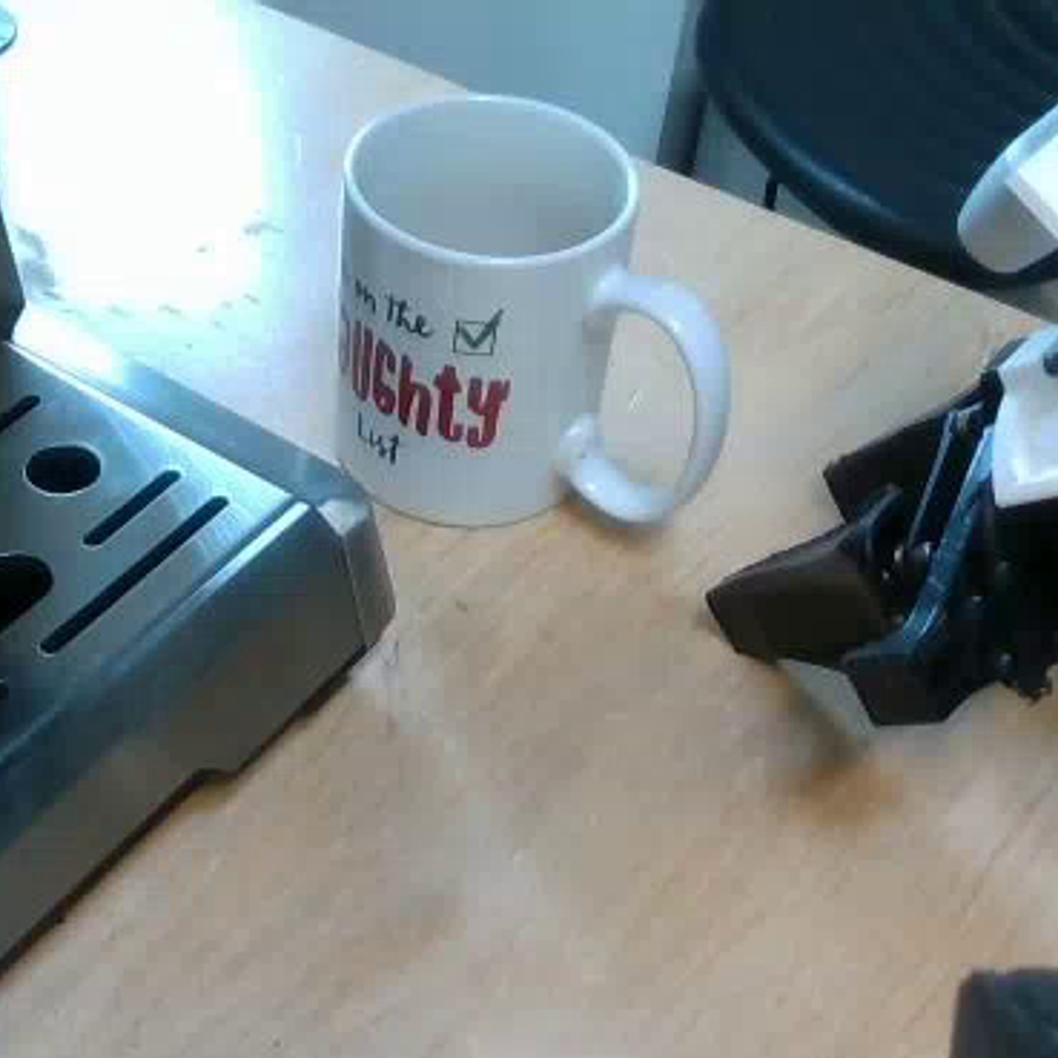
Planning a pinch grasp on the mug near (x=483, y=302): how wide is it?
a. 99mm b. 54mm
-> a.
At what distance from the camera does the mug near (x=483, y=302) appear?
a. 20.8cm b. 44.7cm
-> b.
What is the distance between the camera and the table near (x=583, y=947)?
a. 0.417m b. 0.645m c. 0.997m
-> a.
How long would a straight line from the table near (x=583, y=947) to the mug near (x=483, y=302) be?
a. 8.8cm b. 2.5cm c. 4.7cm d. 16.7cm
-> d.
